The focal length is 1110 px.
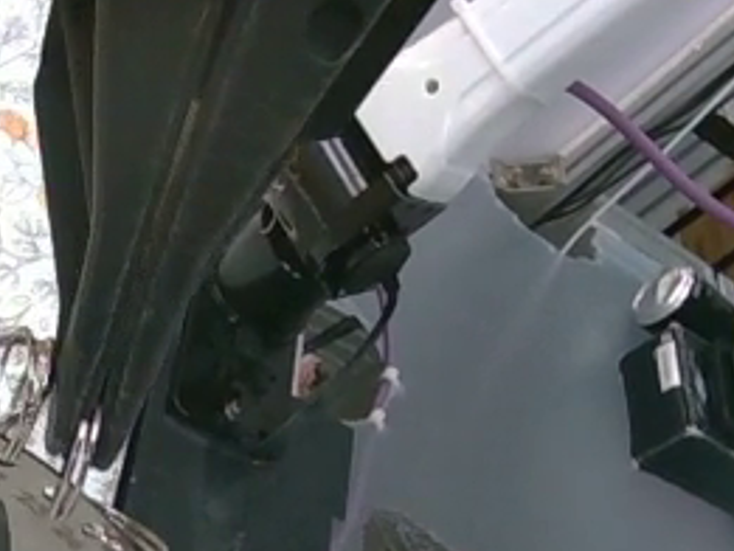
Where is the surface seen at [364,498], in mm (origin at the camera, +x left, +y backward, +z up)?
(2, -618, -125)

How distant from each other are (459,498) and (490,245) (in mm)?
240

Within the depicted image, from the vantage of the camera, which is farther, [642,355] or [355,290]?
[642,355]

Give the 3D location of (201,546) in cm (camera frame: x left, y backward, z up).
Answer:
(8.0, -52.2, -13.1)

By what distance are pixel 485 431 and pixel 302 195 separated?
245mm

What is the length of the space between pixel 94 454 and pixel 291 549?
15.53 inches

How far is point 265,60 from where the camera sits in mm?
162

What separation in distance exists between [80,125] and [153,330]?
0.124ft

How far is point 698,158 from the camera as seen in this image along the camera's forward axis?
1186 millimetres

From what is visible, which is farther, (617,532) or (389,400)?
(617,532)

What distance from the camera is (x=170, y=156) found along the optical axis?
165 mm

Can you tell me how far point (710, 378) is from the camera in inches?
32.18

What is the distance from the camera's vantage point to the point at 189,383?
569 millimetres

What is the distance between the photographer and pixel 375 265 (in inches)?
22.02

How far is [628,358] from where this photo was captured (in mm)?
861

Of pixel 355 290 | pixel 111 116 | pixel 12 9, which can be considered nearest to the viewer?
pixel 111 116

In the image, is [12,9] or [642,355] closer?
[12,9]

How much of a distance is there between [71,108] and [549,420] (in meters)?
0.607

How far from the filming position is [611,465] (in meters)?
0.783

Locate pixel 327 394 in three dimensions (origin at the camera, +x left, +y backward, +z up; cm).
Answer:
(2.3, -63.4, -6.9)

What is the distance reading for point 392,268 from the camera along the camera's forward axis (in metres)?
0.574

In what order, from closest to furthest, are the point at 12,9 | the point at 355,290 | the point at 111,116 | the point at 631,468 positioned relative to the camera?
the point at 111,116 → the point at 355,290 → the point at 12,9 → the point at 631,468

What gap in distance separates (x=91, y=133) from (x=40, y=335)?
0.374 m
